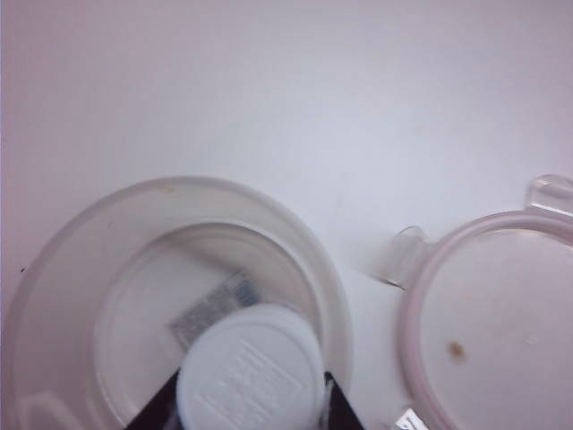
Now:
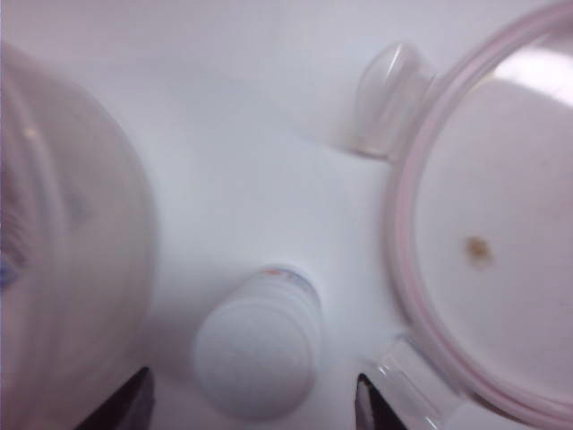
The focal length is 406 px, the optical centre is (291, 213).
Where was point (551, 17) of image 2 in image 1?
[498, 216]
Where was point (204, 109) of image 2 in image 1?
[291, 244]
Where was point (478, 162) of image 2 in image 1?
[456, 295]
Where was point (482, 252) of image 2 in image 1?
[459, 352]
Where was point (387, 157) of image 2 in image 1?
[401, 286]
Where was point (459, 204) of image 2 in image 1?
[445, 320]
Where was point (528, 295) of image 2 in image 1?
[487, 383]
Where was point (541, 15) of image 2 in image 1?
[491, 214]
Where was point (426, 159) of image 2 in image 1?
[425, 290]
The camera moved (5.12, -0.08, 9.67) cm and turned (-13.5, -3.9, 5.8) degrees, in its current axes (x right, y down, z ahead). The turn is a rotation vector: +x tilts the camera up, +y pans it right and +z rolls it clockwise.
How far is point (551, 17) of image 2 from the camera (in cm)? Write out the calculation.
In image 1: (498, 216)
Lens distortion: small
Without the rotation = (498, 216) rotated by (13.5, 3.9, -5.8) degrees = (536, 93)
Shift in y = 93 − 17 = 76 px
Pixels from centre = 93 − 213 = -120 px
Depth = (focal length × move down − pixels from centre × move ahead) ÷ shift = (406 × (-0.08) − (-120) × 9.67) ÷ 76 = (-32.48 − (-1160.4)) ÷ 76 = 1127.92 ÷ 76 = 14.8 cm
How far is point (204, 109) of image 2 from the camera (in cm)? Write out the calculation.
In image 1: (291, 244)
Lens distortion: small
Without the rotation = (291, 244) rotated by (13.5, 3.9, -5.8) degrees = (317, 146)
Shift in x = 317 − 204 = 113 px
Pixels from centre = 317 − 291 = 26 px
Depth = (focal length × move right − pixels from centre × move ahead) ÷ shift = (406 × 5.12 − 26 × 9.67) ÷ 113 = (2078.72 − 251.42) ÷ 113 = 1827.3 ÷ 113 = 16.2 cm
